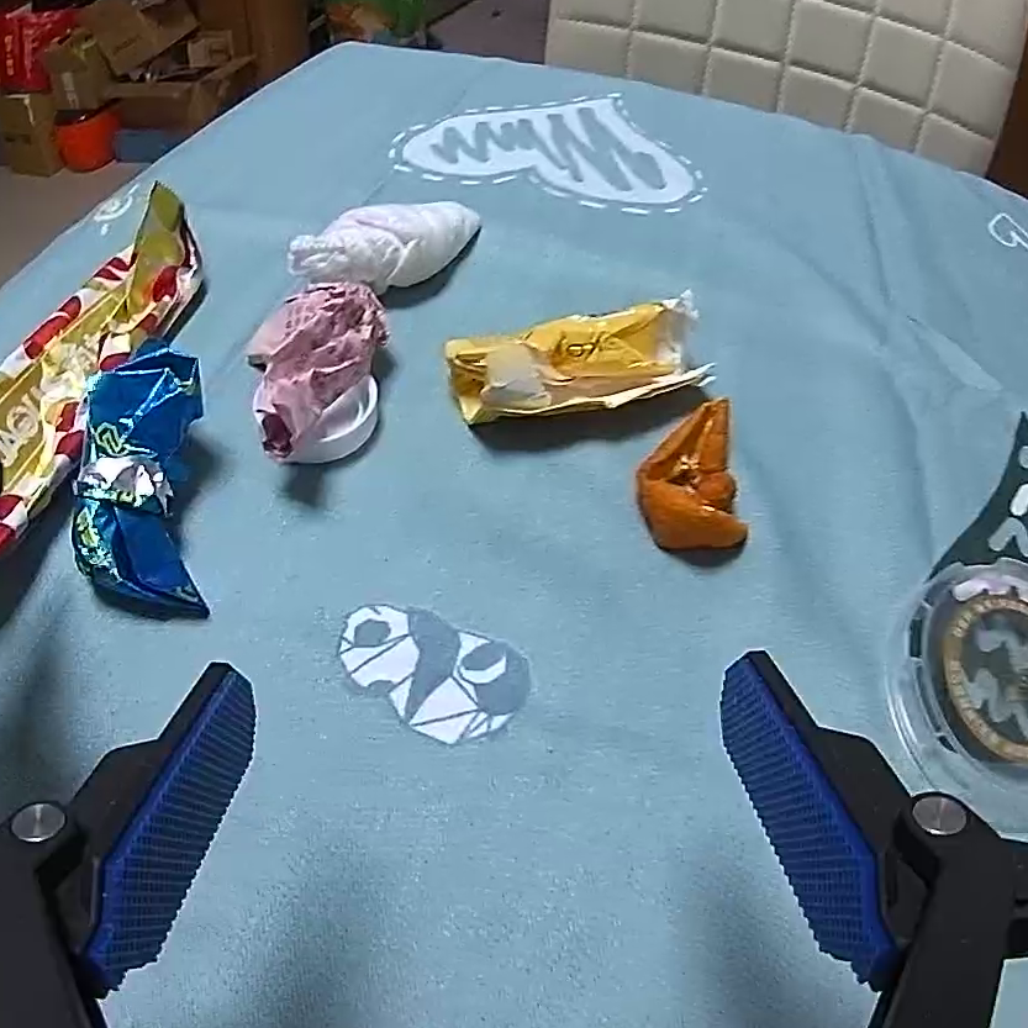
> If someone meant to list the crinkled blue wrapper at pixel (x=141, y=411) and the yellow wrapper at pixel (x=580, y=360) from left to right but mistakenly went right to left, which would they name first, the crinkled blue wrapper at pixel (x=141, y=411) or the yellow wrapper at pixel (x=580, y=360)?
the yellow wrapper
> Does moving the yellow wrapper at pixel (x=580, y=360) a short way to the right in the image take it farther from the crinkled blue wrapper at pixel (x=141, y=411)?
yes
